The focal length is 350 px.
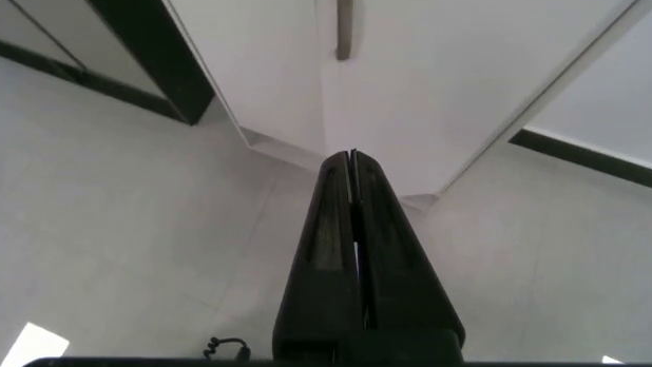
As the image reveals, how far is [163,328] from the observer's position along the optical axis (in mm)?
923

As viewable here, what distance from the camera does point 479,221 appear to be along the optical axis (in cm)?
96.1

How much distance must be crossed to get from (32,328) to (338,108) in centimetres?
107.1

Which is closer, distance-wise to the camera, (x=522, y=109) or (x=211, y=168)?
(x=522, y=109)

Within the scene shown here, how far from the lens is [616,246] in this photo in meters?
0.911

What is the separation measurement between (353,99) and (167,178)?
2.602ft

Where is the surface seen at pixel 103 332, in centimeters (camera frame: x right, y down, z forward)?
(-60.7, 40.8, 93.4)

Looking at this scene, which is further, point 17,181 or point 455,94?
point 17,181

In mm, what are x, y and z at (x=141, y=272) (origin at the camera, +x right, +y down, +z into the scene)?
(-525, 254, 977)

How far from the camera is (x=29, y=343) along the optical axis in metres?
0.941

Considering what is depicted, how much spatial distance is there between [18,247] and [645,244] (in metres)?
1.785

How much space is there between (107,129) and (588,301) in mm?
1512

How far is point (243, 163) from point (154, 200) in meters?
0.292

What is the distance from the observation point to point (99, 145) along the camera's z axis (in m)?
1.135

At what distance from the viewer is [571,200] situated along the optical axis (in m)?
0.960

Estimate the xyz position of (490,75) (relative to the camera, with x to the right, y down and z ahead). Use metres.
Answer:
(0.183, -0.121, 0.381)

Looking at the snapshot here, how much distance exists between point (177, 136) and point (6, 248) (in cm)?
60.5

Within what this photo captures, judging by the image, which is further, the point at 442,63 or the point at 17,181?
the point at 17,181

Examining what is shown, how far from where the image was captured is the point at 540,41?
32.1 cm

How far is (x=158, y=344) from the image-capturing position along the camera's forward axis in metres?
0.910

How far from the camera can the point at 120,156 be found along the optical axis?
1113 millimetres
